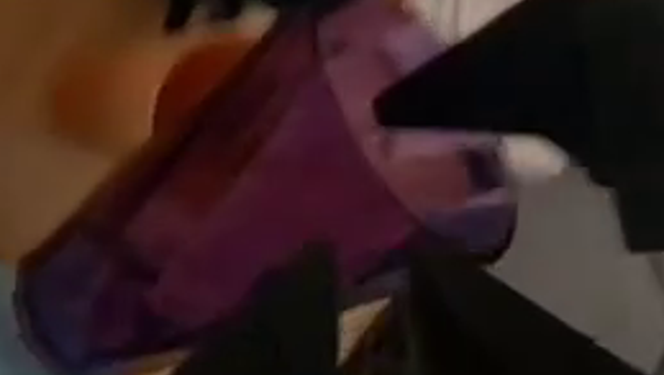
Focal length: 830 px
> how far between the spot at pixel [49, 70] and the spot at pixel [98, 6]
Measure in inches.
1.7 in
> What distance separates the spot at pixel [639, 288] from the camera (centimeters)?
249.1 cm
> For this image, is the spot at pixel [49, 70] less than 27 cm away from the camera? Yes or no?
No
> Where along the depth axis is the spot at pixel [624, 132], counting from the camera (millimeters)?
170 mm
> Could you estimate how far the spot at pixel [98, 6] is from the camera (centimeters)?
44.1 cm
